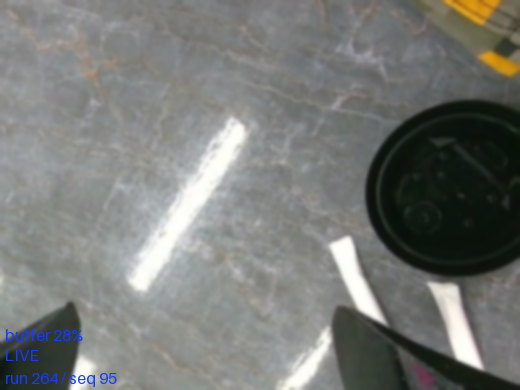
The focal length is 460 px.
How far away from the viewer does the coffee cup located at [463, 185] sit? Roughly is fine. approx. 25 centimeters
